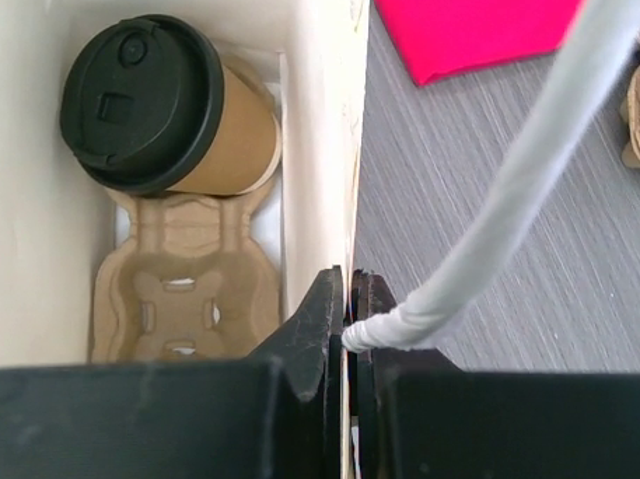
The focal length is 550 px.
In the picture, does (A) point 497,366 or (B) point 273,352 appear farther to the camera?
(A) point 497,366

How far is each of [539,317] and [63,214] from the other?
1.108ft

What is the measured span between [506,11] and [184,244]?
311mm

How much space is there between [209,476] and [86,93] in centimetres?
25.5

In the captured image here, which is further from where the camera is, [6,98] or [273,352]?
[6,98]

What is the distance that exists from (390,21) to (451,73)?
0.063 metres

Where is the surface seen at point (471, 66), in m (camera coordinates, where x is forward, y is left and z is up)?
(0.418, -0.119, 0.136)

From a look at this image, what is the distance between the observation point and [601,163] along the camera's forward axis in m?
0.450

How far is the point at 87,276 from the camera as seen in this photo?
1.040 feet

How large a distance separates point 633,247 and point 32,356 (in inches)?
17.31

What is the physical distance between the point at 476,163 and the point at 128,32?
0.912 feet

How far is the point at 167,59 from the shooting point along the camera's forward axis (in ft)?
0.802

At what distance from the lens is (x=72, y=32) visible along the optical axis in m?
0.265

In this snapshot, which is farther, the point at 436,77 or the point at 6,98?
the point at 436,77

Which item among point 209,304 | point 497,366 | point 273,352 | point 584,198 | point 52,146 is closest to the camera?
point 273,352

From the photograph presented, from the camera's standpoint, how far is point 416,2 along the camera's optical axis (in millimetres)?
416

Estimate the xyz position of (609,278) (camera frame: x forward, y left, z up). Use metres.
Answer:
(0.435, -0.240, -0.032)

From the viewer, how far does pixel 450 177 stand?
42.2cm

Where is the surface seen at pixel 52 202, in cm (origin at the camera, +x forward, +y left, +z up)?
(27.9, 13.1, 1.8)

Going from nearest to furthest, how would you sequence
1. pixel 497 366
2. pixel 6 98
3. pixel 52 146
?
pixel 6 98
pixel 52 146
pixel 497 366

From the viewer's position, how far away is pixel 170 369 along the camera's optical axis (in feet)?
0.120

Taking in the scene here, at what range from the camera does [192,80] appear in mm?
250

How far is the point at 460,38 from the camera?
0.413 meters
